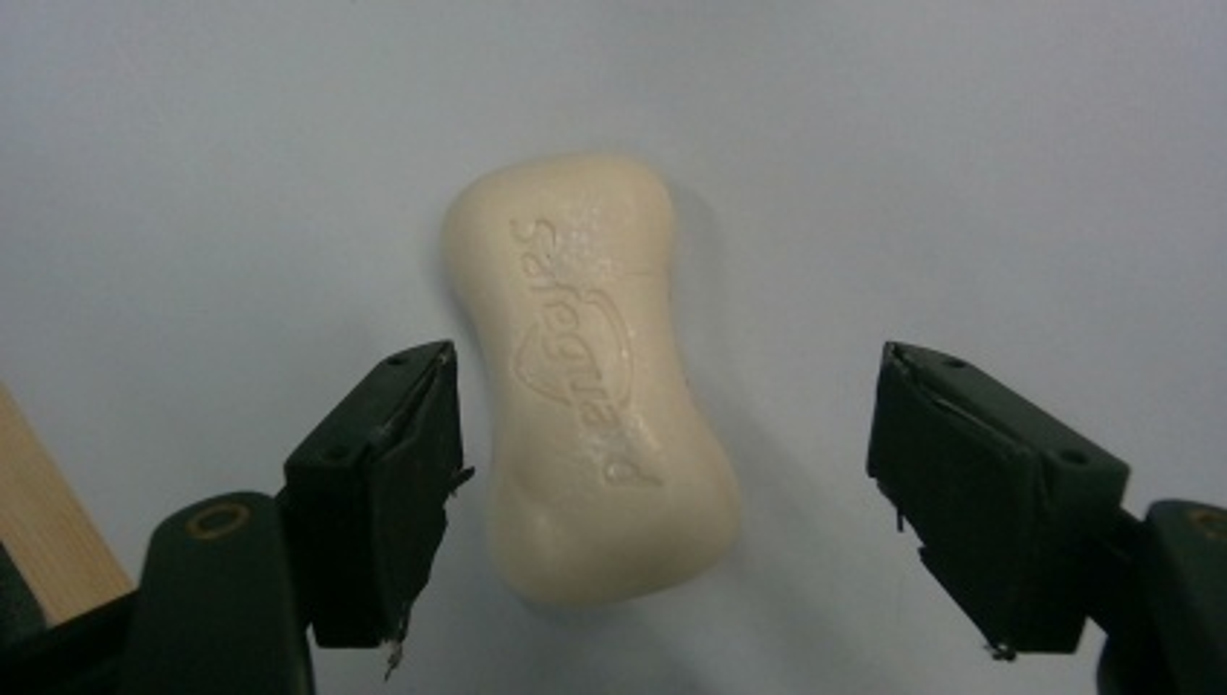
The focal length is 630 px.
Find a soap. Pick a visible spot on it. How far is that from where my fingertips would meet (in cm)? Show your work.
Where the fingertips would meet: at (662, 383), depth ≈ 11.2 cm
Soap: at (614, 499), depth ≈ 11.4 cm
Ahead = object depth - fingertip depth = 11.4 - 11.2 = 0.2 cm
Right of the fingertips ≈ -0.8 cm
Down from the fingertips ≈ 2.1 cm
Straight-line distance = √(ahead² + right² + down²) = √(0.2² + (-0.8)² + 2.1²) = 2.3 cm
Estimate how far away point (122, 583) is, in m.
0.142
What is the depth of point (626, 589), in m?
0.118
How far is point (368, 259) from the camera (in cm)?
15.7
